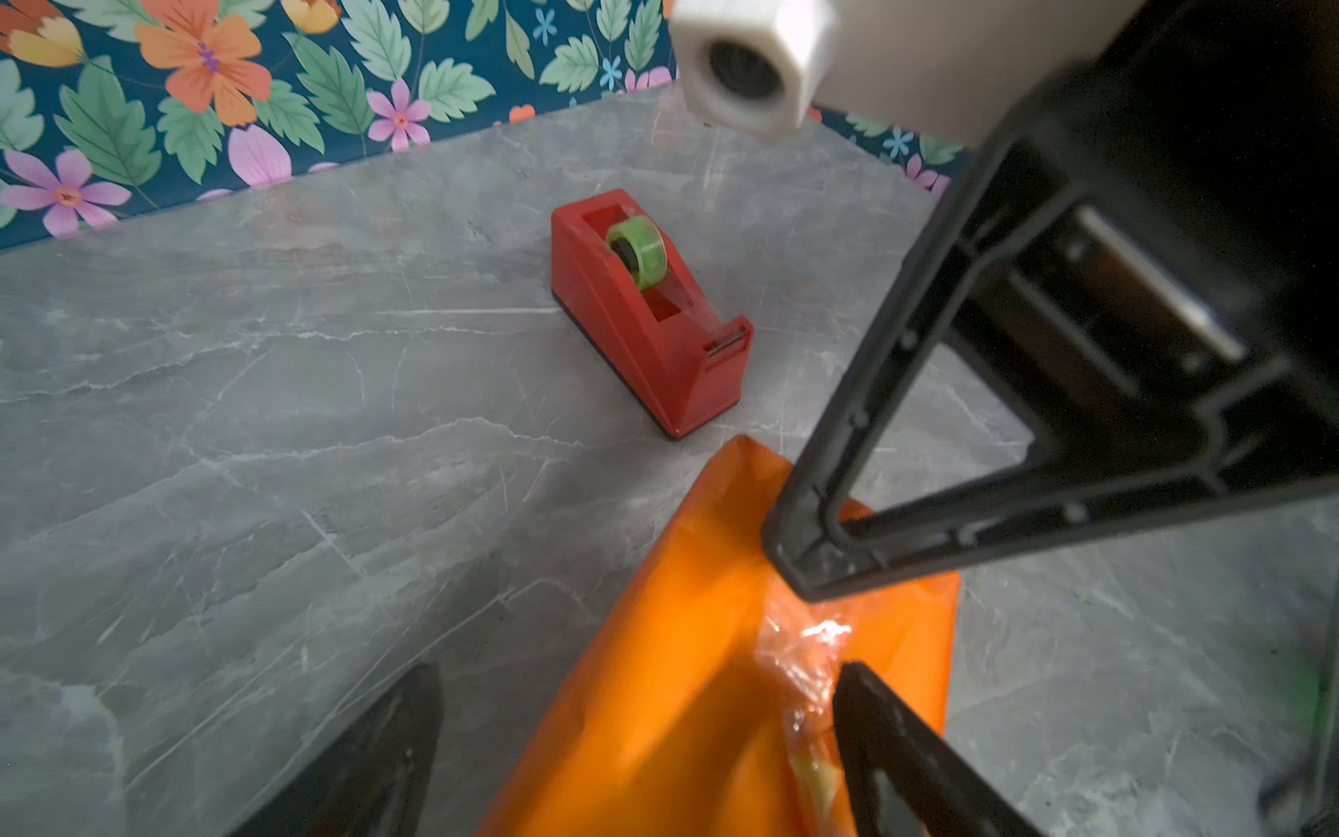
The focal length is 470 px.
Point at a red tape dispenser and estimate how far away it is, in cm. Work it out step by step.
Pixel: (625, 286)
Edges: (566, 205), (731, 406)
Span in pixels = √((731 − 566)² + (406 − 205)²) = 260 px
Physical span ≈ 16.4 cm
Depth = focal length × physical span ÷ span in pixels = 470 × 16.4 ÷ 260 = 29.6 cm
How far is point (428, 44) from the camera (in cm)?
41.6
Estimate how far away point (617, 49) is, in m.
0.528
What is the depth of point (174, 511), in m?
0.239
